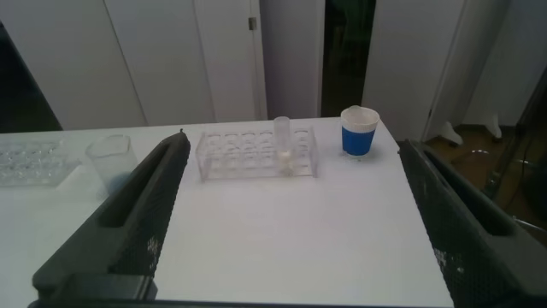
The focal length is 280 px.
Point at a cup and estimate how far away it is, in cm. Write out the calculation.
Pixel: (360, 118)
Endpoints: (350, 155), (362, 107)
Span in the image = √((362 - 350)² + (155 - 107)²) = 49 px
Real span ≈ 10.4 cm
Depth = focal length · real span / span in the image = 280 · 10.4 / 49 = 59.4 cm
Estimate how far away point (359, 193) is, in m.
0.52
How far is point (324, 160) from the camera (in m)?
0.60
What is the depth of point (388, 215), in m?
0.47
